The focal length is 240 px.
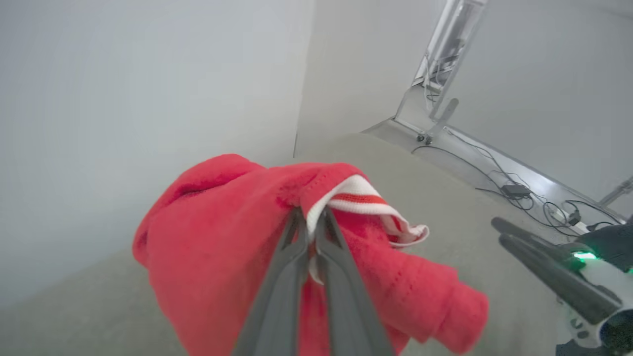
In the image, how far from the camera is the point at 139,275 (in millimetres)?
240

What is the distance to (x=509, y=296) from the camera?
0.299m

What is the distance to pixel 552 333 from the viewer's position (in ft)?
0.893

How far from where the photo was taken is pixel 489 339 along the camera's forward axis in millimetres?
254

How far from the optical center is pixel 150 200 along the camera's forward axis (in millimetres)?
377
